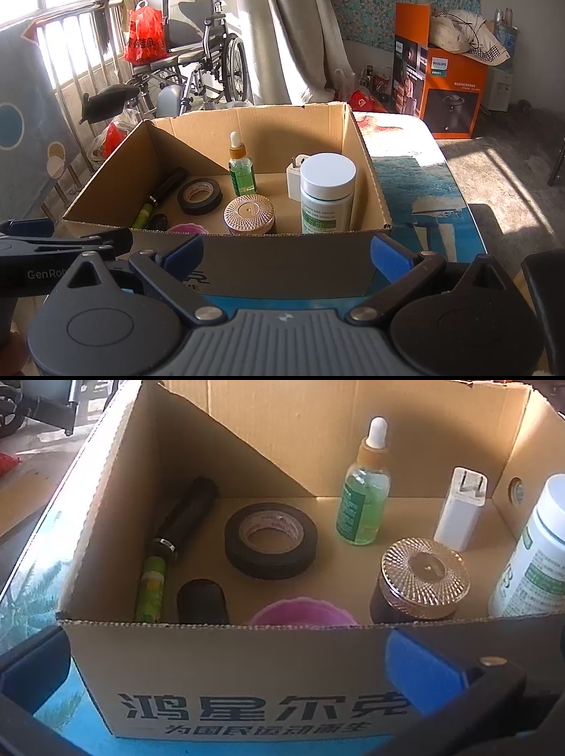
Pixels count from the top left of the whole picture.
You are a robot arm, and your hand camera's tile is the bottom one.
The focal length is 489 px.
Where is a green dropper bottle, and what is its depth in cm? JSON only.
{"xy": [365, 492], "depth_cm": 33.3}
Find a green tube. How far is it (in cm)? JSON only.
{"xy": [152, 591], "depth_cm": 31.1}
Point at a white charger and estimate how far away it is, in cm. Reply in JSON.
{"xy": [461, 509], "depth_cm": 33.6}
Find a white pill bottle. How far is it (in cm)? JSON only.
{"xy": [556, 548], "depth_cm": 23.7}
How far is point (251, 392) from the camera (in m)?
0.353
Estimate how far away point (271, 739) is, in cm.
24.3
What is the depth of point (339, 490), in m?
0.403
